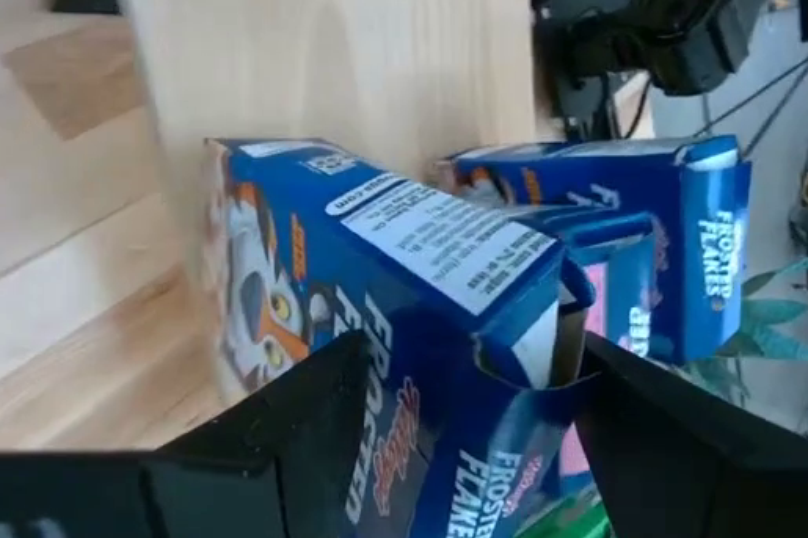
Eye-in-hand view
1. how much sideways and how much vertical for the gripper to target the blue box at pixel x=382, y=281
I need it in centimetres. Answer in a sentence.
Shift it 1.7 centimeters left and 1.9 centimeters up.
